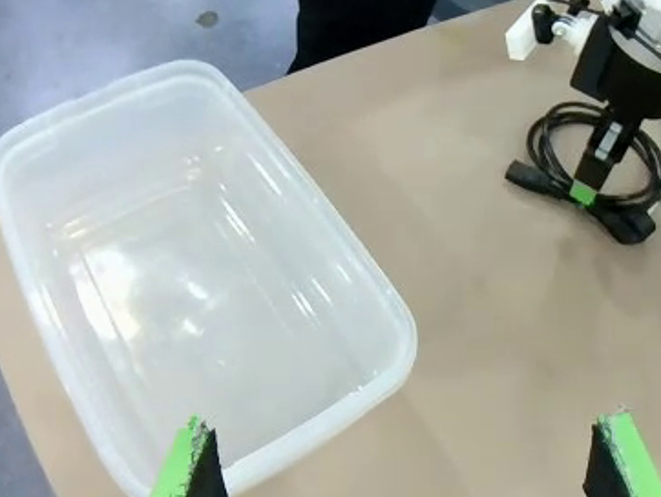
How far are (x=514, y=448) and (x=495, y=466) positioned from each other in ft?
0.072

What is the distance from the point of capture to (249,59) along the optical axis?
6.723ft

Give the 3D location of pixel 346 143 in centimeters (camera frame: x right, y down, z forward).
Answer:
(1.4, -10.4, 65.3)

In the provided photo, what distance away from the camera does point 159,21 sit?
214.3 cm

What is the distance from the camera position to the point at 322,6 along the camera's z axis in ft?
3.385

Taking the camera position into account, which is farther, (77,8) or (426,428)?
(77,8)

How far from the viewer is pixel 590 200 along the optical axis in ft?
1.877

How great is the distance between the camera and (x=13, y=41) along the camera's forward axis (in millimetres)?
2069

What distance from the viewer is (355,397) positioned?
0.389m

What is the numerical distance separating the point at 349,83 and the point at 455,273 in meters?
0.256

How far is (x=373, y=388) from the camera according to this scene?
39.4 cm

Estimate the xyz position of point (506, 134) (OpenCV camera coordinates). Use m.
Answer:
(0.185, -0.122, 0.677)

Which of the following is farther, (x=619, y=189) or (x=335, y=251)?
(x=619, y=189)

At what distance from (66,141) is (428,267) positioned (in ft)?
1.077

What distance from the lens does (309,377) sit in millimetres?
504

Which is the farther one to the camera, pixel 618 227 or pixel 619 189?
pixel 619 189

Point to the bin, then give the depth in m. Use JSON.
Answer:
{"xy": [188, 273], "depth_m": 0.550}

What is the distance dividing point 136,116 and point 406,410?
0.327 metres
